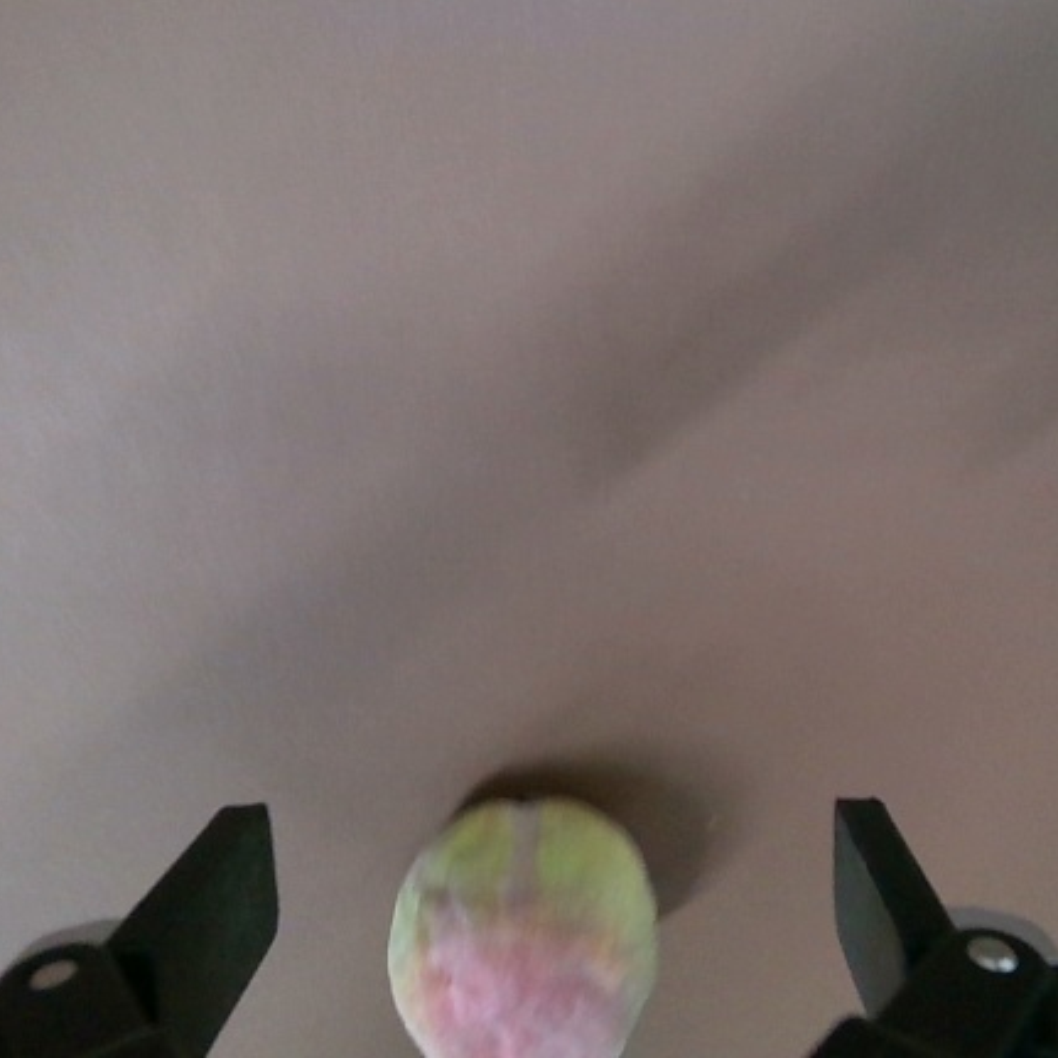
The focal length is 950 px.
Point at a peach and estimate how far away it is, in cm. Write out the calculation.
Position in the image: (526, 931)
Edge pixels: (391, 927), (656, 927)
Size in the image = 656 - 391 = 265 px
Physical size ~ 6.8 cm
Distance = focal length * physical size / size in the image = 950 * 6.8 / 265 = 24.4 cm
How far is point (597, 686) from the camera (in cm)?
27.8
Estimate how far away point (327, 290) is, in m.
0.235
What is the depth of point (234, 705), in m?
0.281
